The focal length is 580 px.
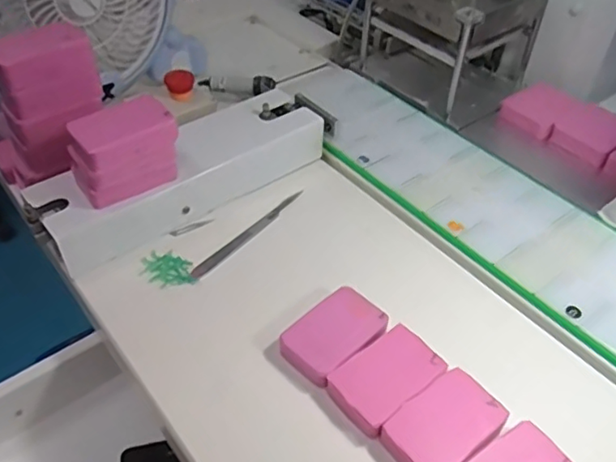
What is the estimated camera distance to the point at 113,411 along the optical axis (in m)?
0.477

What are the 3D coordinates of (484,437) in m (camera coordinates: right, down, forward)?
(0.106, 0.124, 0.349)

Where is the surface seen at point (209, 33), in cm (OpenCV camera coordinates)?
(-12.6, -25.2, 74.4)

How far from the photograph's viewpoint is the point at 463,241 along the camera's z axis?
1.585ft

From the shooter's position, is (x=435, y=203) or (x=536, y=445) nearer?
(x=536, y=445)

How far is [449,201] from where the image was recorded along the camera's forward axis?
51.5cm

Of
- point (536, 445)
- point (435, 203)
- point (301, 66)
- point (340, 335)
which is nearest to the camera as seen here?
point (536, 445)

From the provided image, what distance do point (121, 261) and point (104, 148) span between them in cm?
9.9

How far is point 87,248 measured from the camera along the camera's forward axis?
1.463 feet

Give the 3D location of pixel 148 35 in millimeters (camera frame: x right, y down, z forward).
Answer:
(-167, -206, 611)

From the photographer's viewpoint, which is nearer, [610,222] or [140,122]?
[140,122]

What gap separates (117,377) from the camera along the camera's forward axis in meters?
0.501

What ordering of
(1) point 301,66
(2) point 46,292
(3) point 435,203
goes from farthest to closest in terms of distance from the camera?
(2) point 46,292 > (1) point 301,66 > (3) point 435,203

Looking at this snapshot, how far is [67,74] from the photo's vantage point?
450 mm

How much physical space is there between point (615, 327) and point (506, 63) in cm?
38.9

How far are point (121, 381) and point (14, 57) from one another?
0.274 meters

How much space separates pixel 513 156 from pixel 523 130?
0.095 ft

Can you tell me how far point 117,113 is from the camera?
43.4 cm

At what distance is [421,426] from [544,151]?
35.8cm

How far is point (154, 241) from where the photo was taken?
0.485 meters

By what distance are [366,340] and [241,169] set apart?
0.194 meters

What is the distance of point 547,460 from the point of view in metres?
0.339

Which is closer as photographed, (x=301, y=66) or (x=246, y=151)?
(x=246, y=151)
